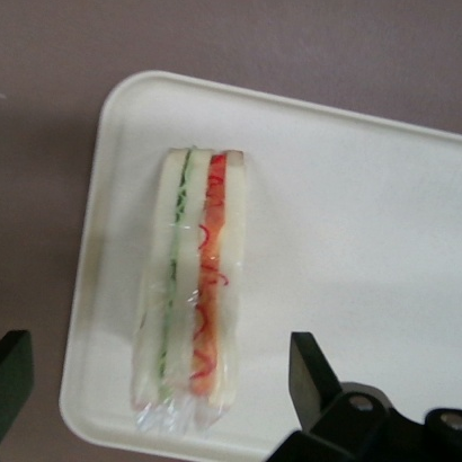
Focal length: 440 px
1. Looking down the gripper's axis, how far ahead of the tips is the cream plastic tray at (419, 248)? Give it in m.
0.131 meters
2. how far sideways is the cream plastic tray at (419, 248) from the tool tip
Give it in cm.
16.4 centimeters right
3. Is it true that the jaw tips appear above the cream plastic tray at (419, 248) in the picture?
no
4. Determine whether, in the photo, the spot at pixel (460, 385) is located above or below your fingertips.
below
